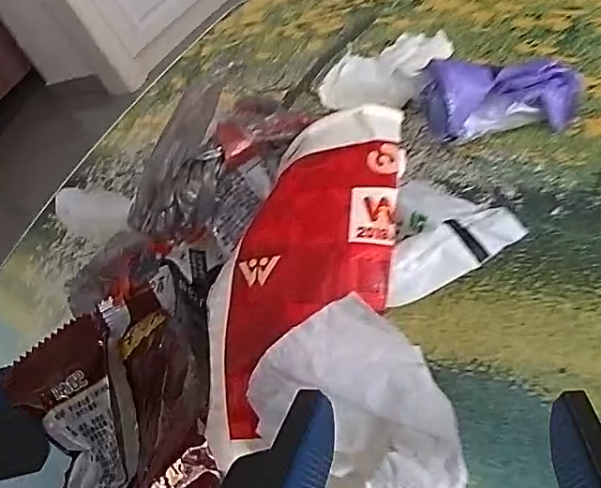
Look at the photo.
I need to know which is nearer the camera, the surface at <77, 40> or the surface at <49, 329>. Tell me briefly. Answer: That would be the surface at <49, 329>.
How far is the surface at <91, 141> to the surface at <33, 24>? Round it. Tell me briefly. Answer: Close to 0.7 m.
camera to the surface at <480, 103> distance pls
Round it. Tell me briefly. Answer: Estimated at 0.2 m.
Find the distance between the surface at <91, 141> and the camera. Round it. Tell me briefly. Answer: 1.9 m.
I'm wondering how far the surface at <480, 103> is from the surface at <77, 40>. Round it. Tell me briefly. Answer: approx 2.1 m
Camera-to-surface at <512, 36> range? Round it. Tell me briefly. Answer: Approximately 0.3 m.
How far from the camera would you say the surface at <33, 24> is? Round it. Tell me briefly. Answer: Around 2.1 m.
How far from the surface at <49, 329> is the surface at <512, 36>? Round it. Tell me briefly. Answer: Straight line: 0.3 m.
